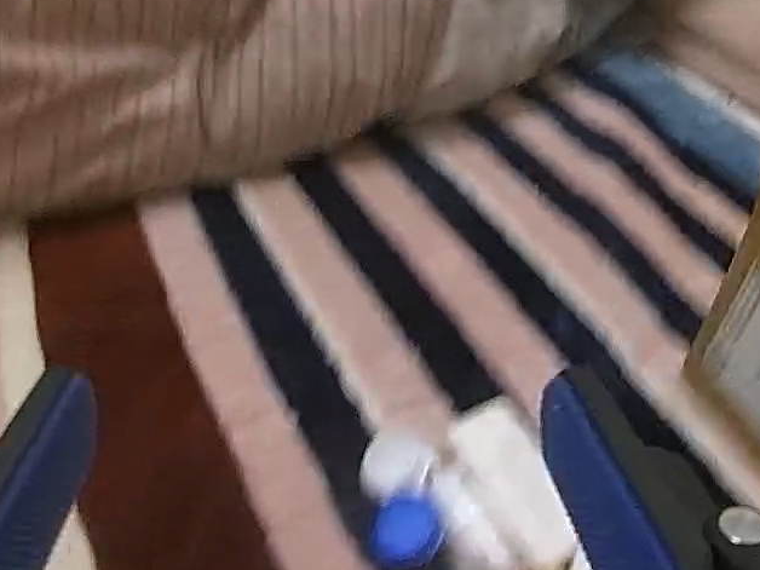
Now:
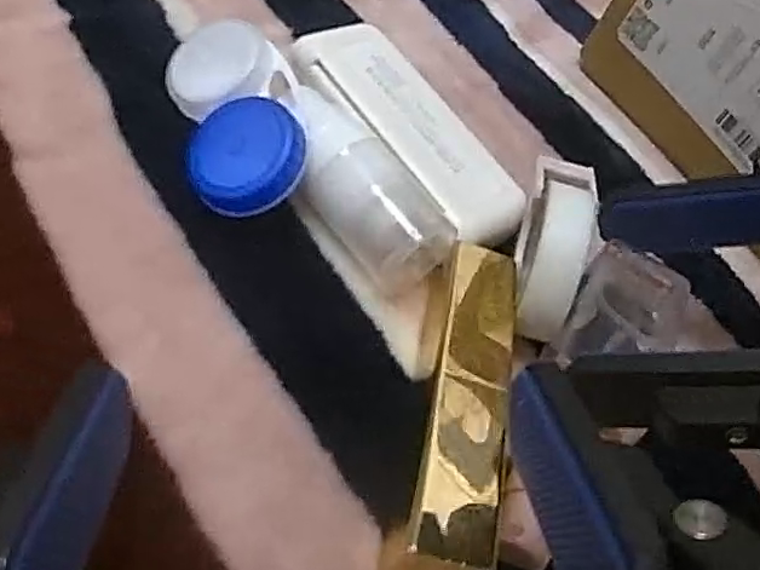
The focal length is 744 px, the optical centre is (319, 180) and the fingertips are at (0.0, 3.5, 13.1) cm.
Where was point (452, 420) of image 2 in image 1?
out of view
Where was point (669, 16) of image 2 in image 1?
[737, 350]
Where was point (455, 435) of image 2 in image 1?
out of view
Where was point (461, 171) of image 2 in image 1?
[553, 517]
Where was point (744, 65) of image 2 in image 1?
out of view
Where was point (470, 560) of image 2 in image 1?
out of view
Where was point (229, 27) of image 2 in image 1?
[401, 429]
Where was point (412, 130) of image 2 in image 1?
[519, 495]
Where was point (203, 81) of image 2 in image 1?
[384, 473]
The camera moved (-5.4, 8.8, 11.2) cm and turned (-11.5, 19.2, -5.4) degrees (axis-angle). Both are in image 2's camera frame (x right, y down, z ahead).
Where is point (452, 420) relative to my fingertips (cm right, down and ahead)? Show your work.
In image 1: out of view, so can't triangulate
Depth by eye: about 14.7 cm
Right of the camera: about 2.8 cm
Down from the camera: about 5.0 cm
From the fingertips = (right, down, depth) - fingertips = (2.8, 5.0, 14.7) - (0.0, 3.5, 13.1) = (2.8, 1.5, 1.6) cm
Is that point where the fingertips would close? no
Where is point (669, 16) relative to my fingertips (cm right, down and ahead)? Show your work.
In image 1: (737, 350)
Lens distortion: too large to triangulate
Depth by eye: about 25.5 cm
Right of the camera: about 13.3 cm
Down from the camera: about -6.3 cm
From the fingertips = (right, down, depth) - fingertips = (13.3, -6.3, 25.5) - (0.0, 3.5, 13.1) = (13.3, -9.8, 12.4) cm
Is that point where the fingertips would close? no
